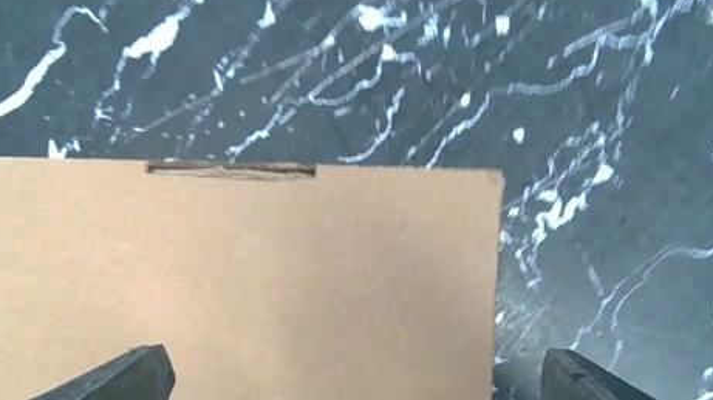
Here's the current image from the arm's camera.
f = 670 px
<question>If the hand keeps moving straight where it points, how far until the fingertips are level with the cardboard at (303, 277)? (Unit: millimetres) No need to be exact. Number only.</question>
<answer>58</answer>
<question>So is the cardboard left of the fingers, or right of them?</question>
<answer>left</answer>
